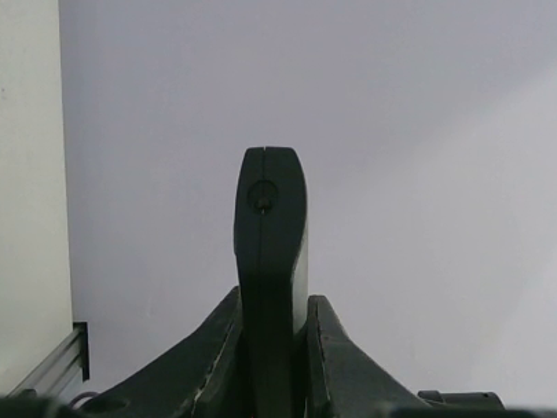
need distance the spot at [487, 213] to the black remote control at pixel [271, 220]
About 828 mm
Is it the black remote control at pixel [271, 220] or the spot at [233, 134] that's closer to the camera?
The black remote control at pixel [271, 220]
If I'm looking through this camera, how far away is the spot at [323, 370]?
About 88 mm
In this image, which is closer: the spot at [40, 80] or the spot at [68, 237]?
The spot at [40, 80]
